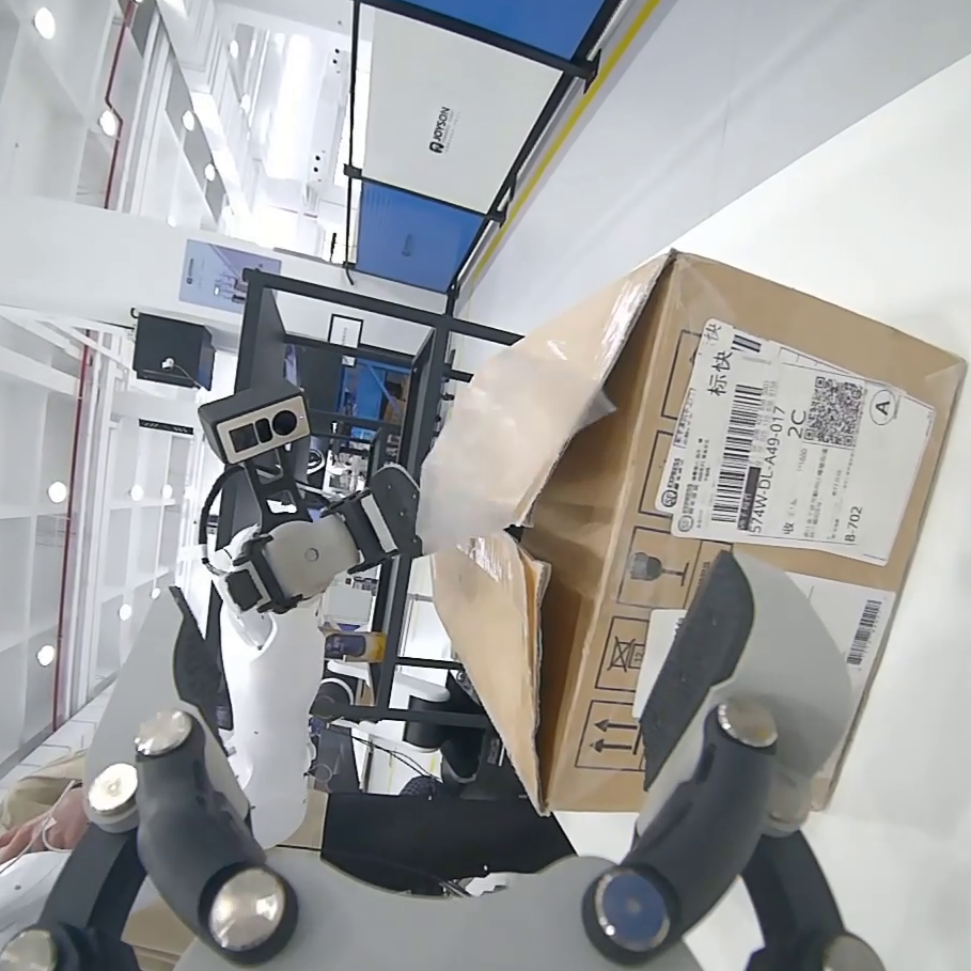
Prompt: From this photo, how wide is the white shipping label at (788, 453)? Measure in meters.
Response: 0.083 meters

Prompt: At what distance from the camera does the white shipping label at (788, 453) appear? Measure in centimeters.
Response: Looks like 21.9 centimeters.

